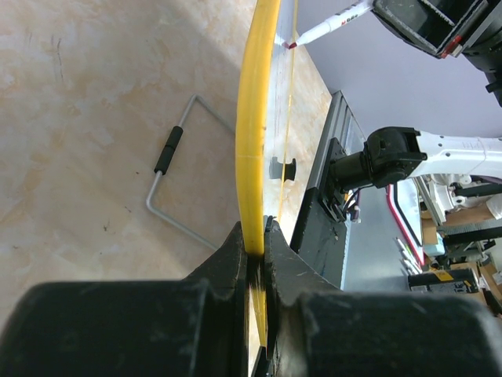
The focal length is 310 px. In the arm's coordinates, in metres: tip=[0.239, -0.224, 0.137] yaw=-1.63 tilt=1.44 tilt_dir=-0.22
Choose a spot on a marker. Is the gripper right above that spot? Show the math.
Marker: at (337, 20)
Where the gripper would land: (130, 267)
Offset right in the image ≈ 0.051 m
Offset up in the image ≈ 0.180 m
Image right, in the arm's axes = (cos(yaw), sin(yaw)) = (cos(-1.63), sin(-1.63)) = (-0.059, -0.998)
Image up, in the arm's axes = (-sin(yaw), cos(yaw)) = (0.998, -0.059)
Move = offset right * image right + offset up * image up = 0.051 * (-0.059, -0.998) + 0.180 * (0.998, -0.059) = (0.177, -0.062) m
Goal = tip + move = (0.239, -0.224) + (0.177, -0.062) = (0.416, -0.286) m
Distance to move = sqrt(0.177^2 + (-0.062)^2) = 0.188 m
Lined up (within 0.02 m)? 0.188 >= 0.02, so no
